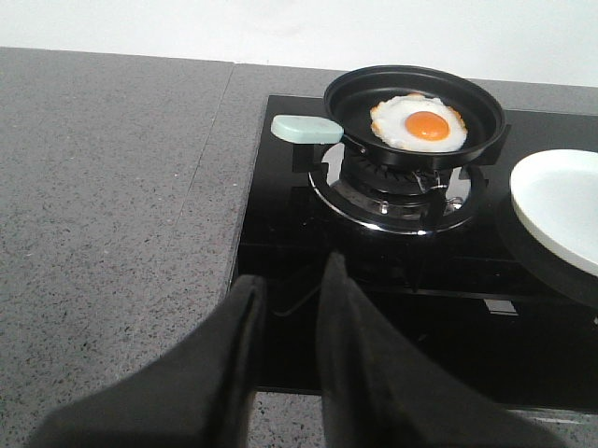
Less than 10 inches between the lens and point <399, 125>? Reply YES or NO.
NO.
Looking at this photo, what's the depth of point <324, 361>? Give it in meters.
~0.113 meters.
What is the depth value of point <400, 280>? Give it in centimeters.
~37.5 centimeters.
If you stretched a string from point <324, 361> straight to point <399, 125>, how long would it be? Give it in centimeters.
~34.2 centimeters.
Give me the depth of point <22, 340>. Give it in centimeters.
~32.4 centimeters.
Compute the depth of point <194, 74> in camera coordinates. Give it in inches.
~26.0 inches.
